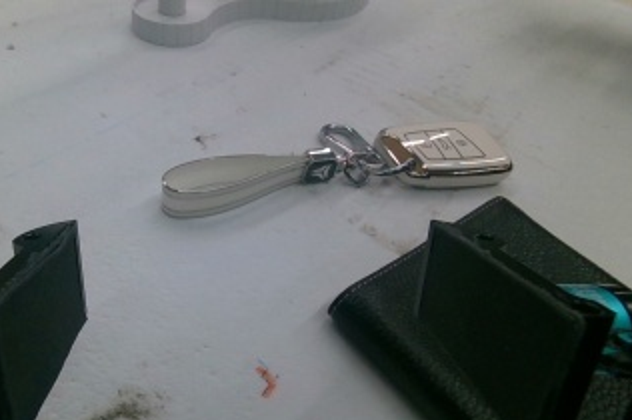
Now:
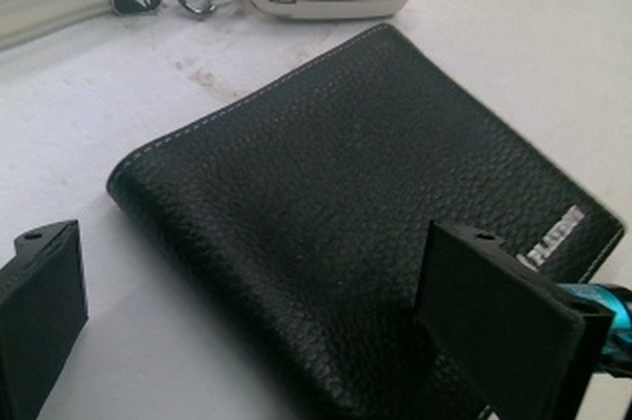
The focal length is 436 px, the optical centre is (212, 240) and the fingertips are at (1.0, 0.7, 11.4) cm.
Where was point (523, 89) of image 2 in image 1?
[614, 242]
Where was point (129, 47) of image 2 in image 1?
[314, 207]
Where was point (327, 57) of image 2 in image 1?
[463, 221]
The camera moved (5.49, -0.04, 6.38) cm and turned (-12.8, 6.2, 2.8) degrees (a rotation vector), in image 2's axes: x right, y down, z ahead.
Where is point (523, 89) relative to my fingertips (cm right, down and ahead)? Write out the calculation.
Same point in image 1: (614, 242)
Lens distortion: small
With the camera's turn undone = (614, 242) rotated by (12.8, -6.2, -2.8) degrees = (541, 130)
Parallax in y = 130 − 89 = 41 px
Pixels from centre = 130 − 240 = -110 px
Depth = (focal length × move down − pixels from centre × move ahead) / parallax = (436 × (-0.04) − (-110) × 6.38) / 41 = (-17.44 − (-701.8)) / 41 = 684.36 / 41 = 16.7 cm
Right of the camera = (x − centre x) × depth / focal length = (523 − 212) × 16.7 / 436 = 11.9 cm
Down from the camera = (y − centre y) × depth / focal length = (89 − 240) × 16.7 / 436 = -5.8 cm
From the fingertips = (right, down, depth) − fingertips = (11.9, -5.8, 16.7) − (1.0, 0.7, 11.4) = (10.9, -6.5, 5.3) cm
Is that point where the fingertips would close? no
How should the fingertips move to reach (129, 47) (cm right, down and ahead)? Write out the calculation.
Same point in image 1: (314, 207)
Lens distortion: small
With the camera's turn undone = (314, 207) rotated by (12.8, -6.2, -2.8) degrees = (264, 103)
Parallax in x = 264 − 129 = 135 px
Pixels from centre = 264 − 212 = 52 px
Depth = (focal length × move right − pixels from centre × move ahead) / parallax = (436 × 5.49 − 52 × 6.38) / 135 = (2393.64 − 331.76) / 135 = 2061.88 / 135 = 15.3 cm
Right of the camera = (x − centre x) × depth / focal length = (129 − 212) × 15.3 / 436 = -2.9 cm
Down from the camera = (y − centre y) × depth / focal length = (47 − 240) × 15.3 / 436 = -6.8 cm
From the fingertips = (right, down, depth) − fingertips = (-2.9, -6.8, 15.3) − (1.0, 0.7, 11.4) = (-3.9, -7.5, 3.9) cm
Is that point where the fingertips would close? no
